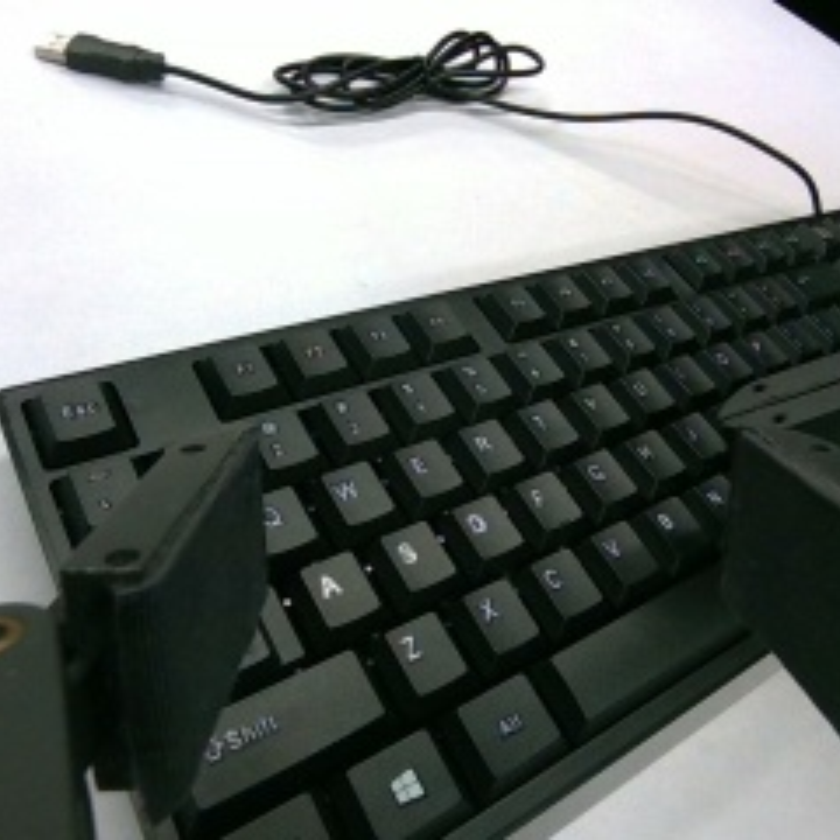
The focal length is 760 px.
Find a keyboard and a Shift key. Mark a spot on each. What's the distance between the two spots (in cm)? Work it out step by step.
Keyboard: pixel (495, 631), depth ≈ 15.7 cm
Shift key: pixel (292, 726), depth ≈ 13.5 cm
Offset across the image ≈ 3.9 cm
Depth offset = 15.7 − 13.5 = 2.2 cm
Distance = √(offset across the image² + depth offset²) = √(3.9² + 2.2²) = 4.5 cm
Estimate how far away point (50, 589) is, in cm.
15.9
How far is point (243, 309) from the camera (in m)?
0.227
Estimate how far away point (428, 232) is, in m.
0.277
